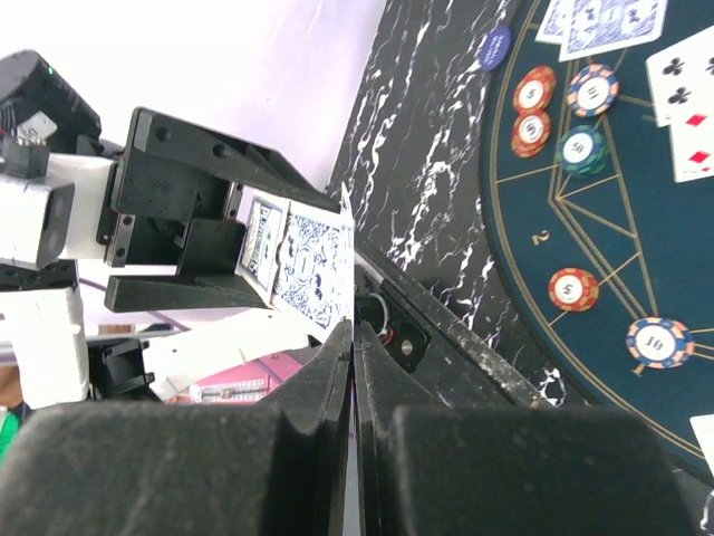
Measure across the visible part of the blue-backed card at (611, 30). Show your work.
Physical size ≈ 8.7 cm
Endpoints: (565, 30), (661, 30)
Size in the image = 661 - 565 = 96 px
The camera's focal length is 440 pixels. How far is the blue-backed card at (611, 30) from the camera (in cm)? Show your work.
Distance from the camera = focal length * physical size / size in the image = 440 * 8.7 / 96 = 39.9 cm
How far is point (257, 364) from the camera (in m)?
0.76
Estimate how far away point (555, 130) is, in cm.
43.8
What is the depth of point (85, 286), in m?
0.62
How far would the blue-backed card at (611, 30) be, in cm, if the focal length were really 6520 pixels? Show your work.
Distance from the camera = focal length * physical size / size in the image = 6520 * 8.7 / 96 = 590.9 cm
